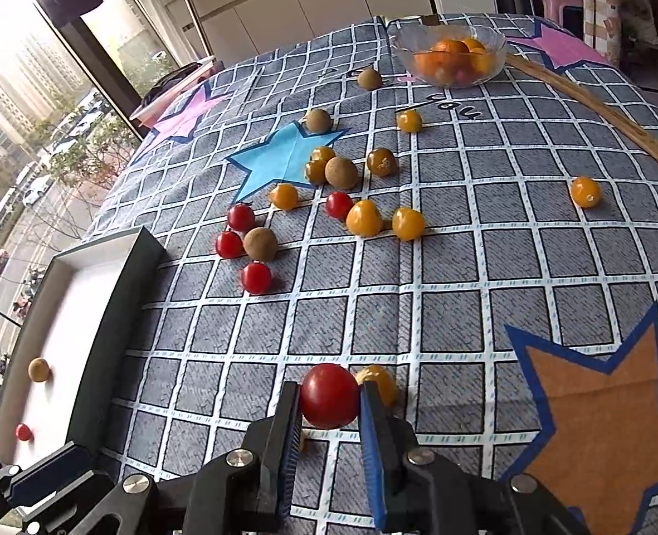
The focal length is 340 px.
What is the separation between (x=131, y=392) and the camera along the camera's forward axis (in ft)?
0.721

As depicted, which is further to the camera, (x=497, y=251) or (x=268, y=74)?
(x=268, y=74)

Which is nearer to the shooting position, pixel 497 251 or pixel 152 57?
pixel 497 251

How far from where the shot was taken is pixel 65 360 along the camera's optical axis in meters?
0.268

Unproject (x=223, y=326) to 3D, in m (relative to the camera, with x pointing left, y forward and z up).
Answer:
(0.073, 0.227, -0.040)

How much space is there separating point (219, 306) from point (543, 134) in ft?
0.977

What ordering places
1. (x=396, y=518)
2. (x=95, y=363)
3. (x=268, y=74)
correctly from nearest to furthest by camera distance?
(x=396, y=518)
(x=95, y=363)
(x=268, y=74)

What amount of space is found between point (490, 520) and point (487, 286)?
14.2 centimetres

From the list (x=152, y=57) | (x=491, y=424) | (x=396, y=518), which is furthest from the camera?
(x=152, y=57)

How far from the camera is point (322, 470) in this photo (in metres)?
0.150

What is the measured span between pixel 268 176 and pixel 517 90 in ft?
0.889

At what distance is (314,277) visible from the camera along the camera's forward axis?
223 millimetres

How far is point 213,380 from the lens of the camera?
202 mm

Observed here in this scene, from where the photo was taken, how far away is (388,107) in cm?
31.9

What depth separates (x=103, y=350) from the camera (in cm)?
22.3

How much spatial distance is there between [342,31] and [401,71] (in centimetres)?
20.9

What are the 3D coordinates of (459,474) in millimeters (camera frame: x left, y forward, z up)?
(-31, 66, -48)

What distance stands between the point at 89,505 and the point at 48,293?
0.355 metres

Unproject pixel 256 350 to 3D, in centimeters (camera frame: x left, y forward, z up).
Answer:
(4.6, 20.5, -5.1)

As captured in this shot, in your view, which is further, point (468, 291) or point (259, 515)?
point (468, 291)

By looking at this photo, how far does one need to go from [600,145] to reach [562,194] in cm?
8.6

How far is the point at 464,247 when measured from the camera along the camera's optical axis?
0.199m

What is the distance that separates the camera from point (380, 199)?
0.802ft
